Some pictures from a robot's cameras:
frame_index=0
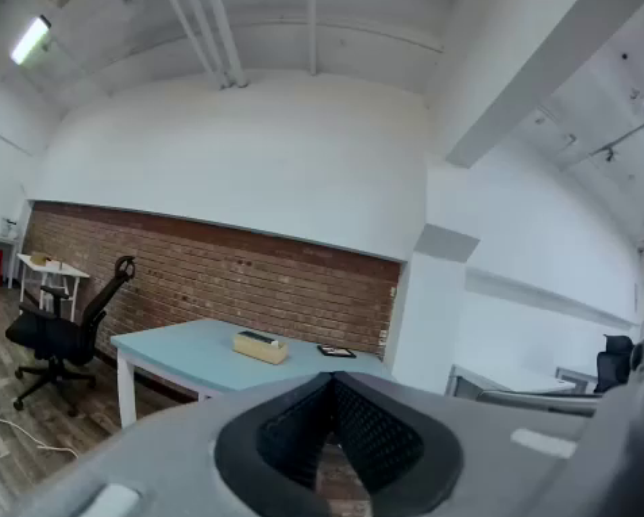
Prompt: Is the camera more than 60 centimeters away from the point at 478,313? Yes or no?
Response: yes

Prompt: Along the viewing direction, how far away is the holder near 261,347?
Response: 84 centimeters

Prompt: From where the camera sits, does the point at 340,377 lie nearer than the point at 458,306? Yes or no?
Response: yes

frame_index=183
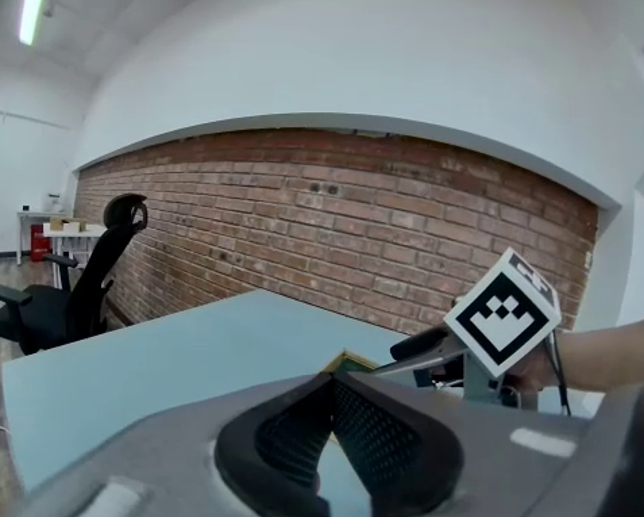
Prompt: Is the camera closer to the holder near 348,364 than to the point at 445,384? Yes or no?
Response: no

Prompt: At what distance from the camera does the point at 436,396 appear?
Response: 7 centimeters

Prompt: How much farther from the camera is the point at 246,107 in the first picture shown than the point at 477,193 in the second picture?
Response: 96 centimeters

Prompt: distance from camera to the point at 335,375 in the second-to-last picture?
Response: 10 centimeters

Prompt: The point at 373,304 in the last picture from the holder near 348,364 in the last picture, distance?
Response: 41 centimeters

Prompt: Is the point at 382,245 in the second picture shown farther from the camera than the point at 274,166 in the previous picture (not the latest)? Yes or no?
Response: no

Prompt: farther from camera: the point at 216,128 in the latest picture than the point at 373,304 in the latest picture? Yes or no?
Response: yes

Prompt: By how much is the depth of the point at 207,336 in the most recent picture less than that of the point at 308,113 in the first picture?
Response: 111 centimeters

